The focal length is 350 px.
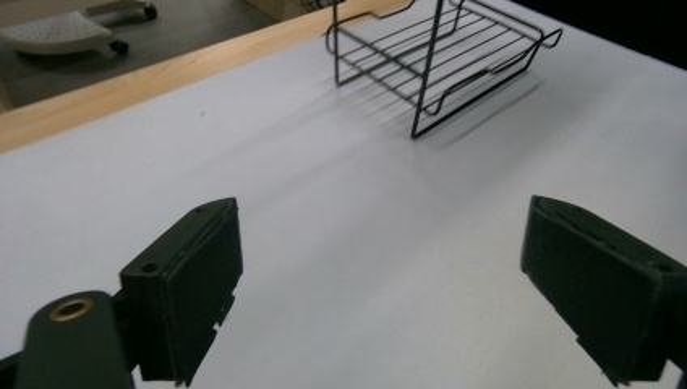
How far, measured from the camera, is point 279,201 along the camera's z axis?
0.878ft

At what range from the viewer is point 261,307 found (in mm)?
216

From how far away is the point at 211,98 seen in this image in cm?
34.6

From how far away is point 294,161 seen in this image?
0.295 m

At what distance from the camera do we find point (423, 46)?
42.0cm

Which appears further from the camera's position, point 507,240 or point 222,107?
point 222,107

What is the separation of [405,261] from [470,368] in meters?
0.073

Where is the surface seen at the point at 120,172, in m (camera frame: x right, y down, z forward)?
(-0.180, -0.018, 0.282)

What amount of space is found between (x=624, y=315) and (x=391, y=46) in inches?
15.99

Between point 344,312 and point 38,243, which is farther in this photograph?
point 38,243

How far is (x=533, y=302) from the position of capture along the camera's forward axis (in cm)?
22.2

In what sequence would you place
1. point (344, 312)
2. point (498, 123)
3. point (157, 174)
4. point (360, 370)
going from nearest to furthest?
1. point (360, 370)
2. point (344, 312)
3. point (157, 174)
4. point (498, 123)

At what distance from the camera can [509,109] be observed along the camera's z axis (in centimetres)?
34.9

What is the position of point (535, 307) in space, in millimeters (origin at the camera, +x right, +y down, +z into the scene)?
(121, 71, 220)

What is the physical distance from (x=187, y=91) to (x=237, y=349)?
0.263 m

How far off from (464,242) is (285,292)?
128mm

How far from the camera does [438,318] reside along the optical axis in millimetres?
214
